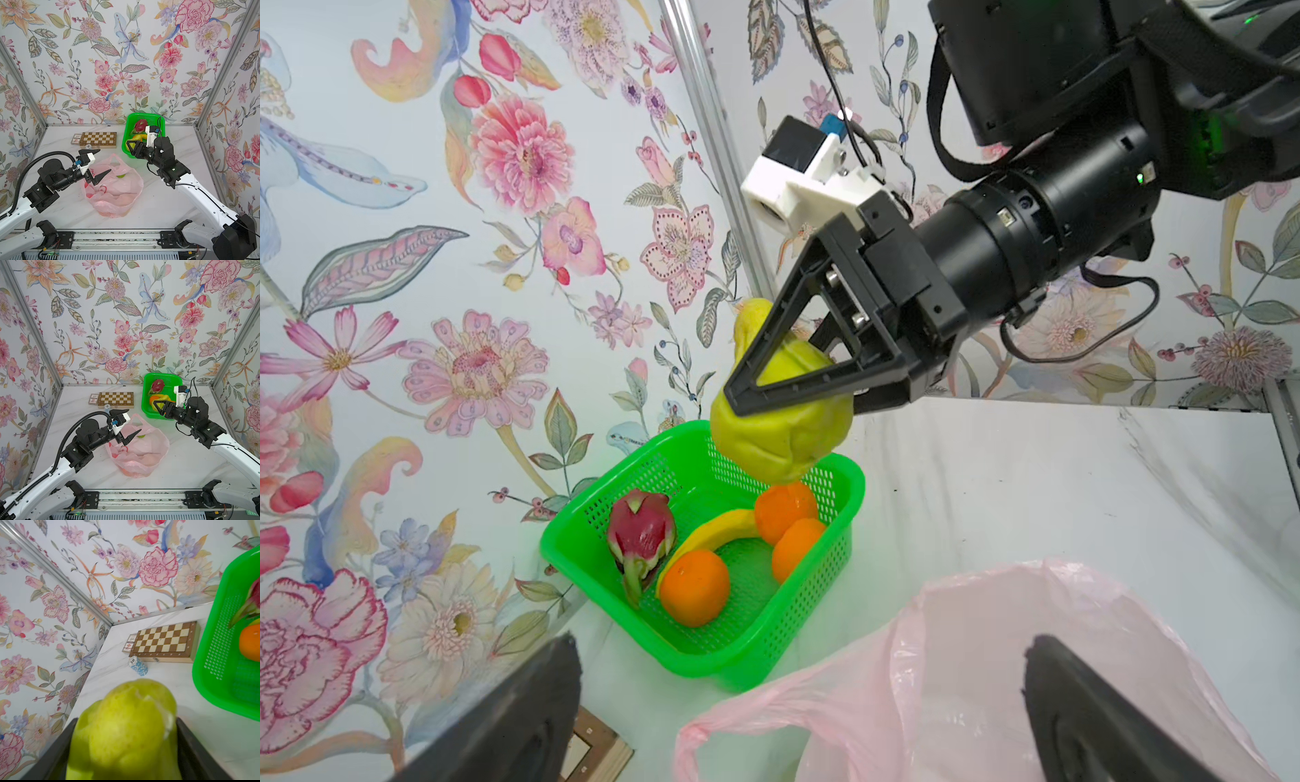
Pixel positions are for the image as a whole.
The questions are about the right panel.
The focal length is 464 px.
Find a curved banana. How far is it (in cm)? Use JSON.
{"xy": [721, 528], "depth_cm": 58.8}
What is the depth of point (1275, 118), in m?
0.16
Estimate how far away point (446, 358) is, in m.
0.52
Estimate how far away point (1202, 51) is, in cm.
17.0
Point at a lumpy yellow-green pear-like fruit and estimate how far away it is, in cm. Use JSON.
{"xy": [781, 429], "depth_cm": 20.7}
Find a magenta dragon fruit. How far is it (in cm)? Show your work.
Pixel: (641, 533)
Edges: (611, 553), (675, 537)
Apparent size = sqrt((675 - 611)^2 + (553 - 537)^2) = 66 px
Physical size ≈ 7.6 cm
Depth = focal length * physical size / apparent size = 464 * 7.6 / 66 = 53.4 cm
